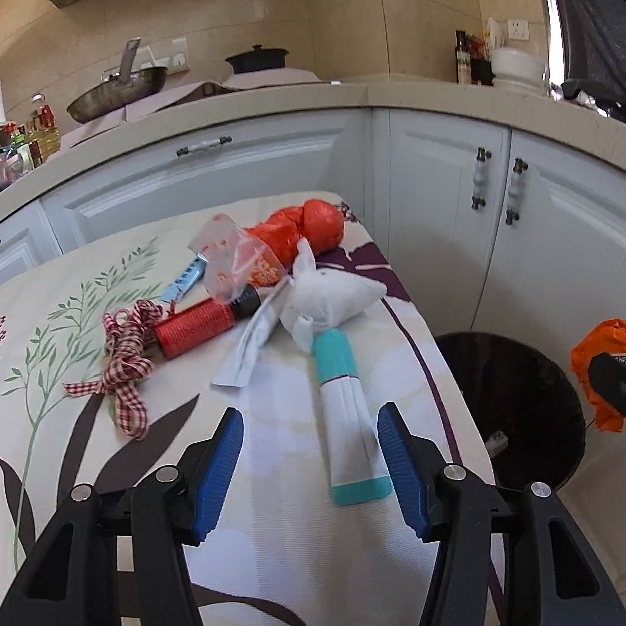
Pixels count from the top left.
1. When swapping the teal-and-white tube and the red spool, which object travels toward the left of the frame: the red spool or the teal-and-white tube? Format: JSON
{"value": "the teal-and-white tube"}
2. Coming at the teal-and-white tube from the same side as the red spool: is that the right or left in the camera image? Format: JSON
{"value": "left"}
